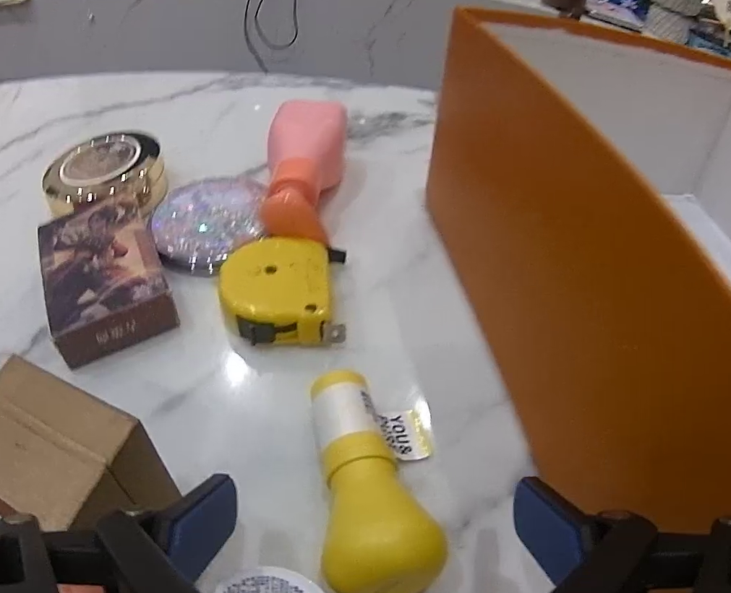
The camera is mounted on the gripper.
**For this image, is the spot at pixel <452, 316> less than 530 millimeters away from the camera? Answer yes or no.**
Yes

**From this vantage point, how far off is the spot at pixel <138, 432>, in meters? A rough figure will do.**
0.14 meters

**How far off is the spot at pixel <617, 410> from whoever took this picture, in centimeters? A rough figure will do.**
14 centimeters

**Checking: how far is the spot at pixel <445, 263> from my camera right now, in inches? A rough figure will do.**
11 inches

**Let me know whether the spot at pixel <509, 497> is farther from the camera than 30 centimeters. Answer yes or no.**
No

